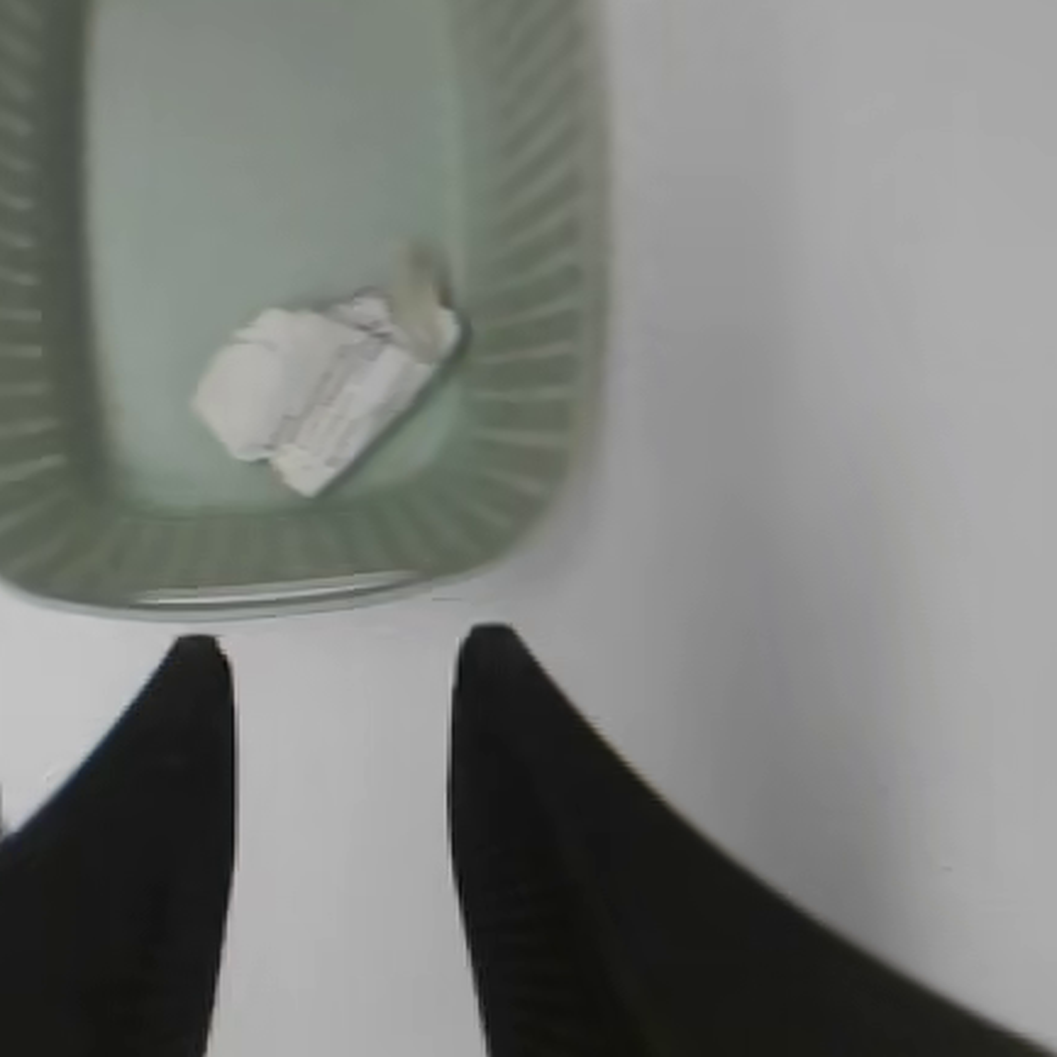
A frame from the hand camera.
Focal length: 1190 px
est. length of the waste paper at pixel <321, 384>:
3.1 in
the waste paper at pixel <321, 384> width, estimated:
1.8 in
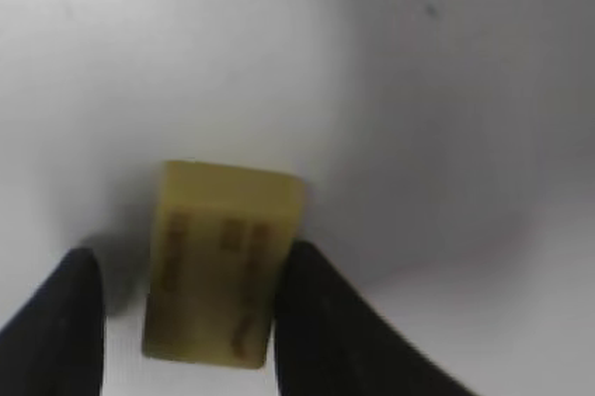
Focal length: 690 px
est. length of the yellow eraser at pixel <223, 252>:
1.2 in
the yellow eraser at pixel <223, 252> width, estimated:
0.8 in
